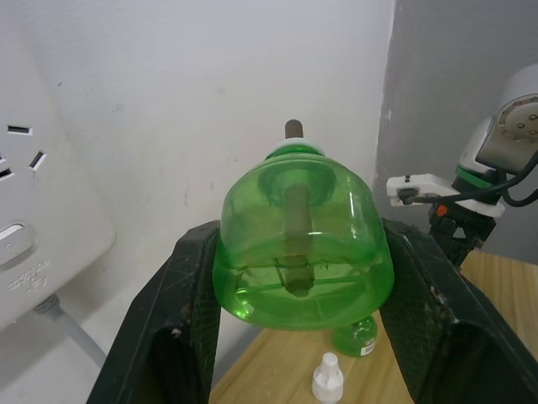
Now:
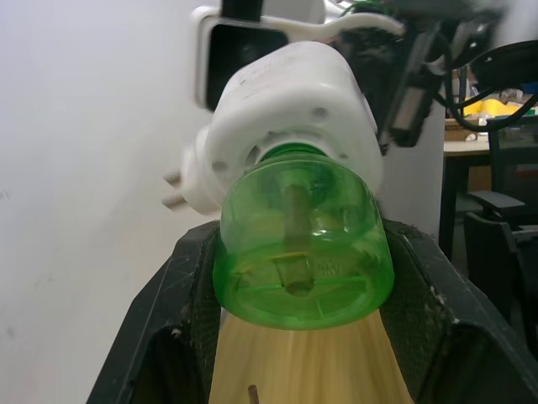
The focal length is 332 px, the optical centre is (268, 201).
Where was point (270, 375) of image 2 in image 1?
hidden
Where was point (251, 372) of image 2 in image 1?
hidden
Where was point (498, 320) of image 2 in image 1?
on the gripper
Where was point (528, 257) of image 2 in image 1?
out of view
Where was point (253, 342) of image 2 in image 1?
hidden
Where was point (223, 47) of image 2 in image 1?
out of view
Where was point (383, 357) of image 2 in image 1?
hidden
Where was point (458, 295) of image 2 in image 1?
on the gripper
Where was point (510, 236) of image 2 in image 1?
out of view
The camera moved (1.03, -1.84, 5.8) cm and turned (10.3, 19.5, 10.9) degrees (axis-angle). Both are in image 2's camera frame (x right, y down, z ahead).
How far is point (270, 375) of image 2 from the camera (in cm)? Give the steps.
Match in image 1: hidden, so can't triangulate
Estimated depth ≈ 34.9 cm
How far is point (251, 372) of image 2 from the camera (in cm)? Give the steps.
Match in image 1: hidden, so can't triangulate
Estimated depth ≈ 35.7 cm
